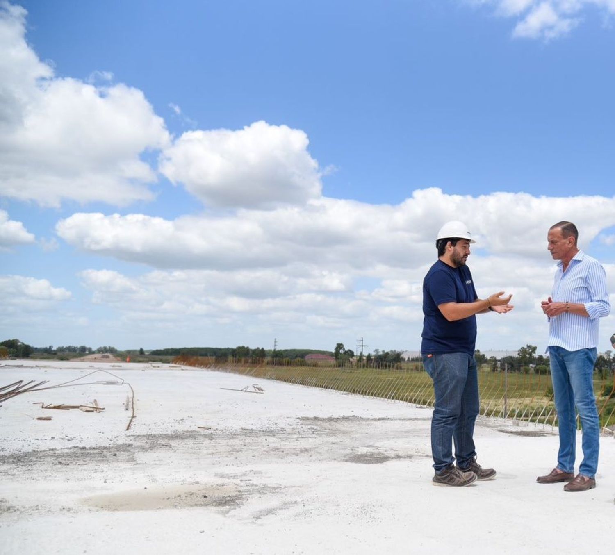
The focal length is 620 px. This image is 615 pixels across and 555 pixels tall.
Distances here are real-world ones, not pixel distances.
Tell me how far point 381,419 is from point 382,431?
1.65 meters

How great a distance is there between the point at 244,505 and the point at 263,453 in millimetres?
2144

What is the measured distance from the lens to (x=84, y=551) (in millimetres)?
2723

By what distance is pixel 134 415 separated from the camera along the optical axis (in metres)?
8.73

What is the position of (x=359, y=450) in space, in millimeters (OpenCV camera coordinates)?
(485, 1621, 5824)

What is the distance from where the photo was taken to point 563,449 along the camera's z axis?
427cm

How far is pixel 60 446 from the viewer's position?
19.6 feet

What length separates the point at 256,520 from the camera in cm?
319

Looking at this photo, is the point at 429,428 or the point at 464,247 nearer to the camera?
the point at 464,247

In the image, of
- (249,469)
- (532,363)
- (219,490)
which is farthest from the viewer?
(532,363)

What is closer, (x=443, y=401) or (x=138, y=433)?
(x=443, y=401)

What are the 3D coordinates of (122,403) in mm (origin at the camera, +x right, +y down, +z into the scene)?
(-3146, 2154, 10602)

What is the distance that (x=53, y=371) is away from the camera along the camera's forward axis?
2584 centimetres

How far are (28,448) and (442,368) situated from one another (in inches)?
156

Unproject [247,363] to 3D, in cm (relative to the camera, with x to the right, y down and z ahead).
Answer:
(-307, 440, 3177)

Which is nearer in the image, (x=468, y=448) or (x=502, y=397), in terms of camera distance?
(x=468, y=448)

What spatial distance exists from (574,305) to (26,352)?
5967cm

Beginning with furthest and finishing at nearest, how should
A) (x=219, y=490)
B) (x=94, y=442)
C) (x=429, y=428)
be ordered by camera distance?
(x=429, y=428) → (x=94, y=442) → (x=219, y=490)

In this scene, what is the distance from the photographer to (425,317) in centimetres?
431

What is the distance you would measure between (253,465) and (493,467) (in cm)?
189

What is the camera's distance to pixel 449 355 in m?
4.12

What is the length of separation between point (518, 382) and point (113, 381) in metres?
11.6

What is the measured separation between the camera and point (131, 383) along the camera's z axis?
17438mm
